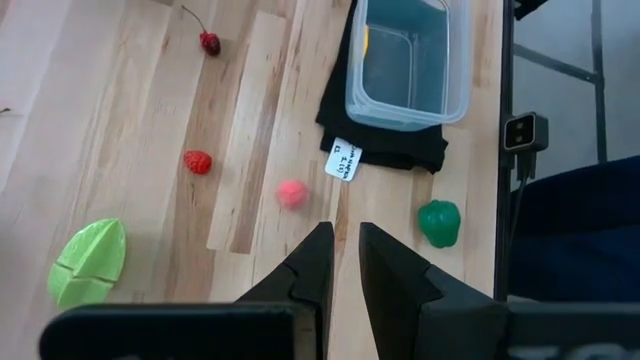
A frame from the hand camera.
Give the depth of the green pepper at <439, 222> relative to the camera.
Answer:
0.366m.
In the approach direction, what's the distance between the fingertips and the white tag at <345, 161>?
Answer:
0.270m.
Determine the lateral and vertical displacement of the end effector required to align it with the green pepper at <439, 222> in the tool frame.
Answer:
Right by 0.121m, down by 0.111m.
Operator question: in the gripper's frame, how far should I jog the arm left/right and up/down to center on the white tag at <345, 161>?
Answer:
Right by 0.016m, down by 0.051m.
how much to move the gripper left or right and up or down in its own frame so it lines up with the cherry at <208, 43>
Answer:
Left by 0.133m, up by 0.078m.
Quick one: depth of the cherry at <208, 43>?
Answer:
0.345m.
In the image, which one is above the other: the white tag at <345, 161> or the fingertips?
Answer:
The white tag at <345, 161>.
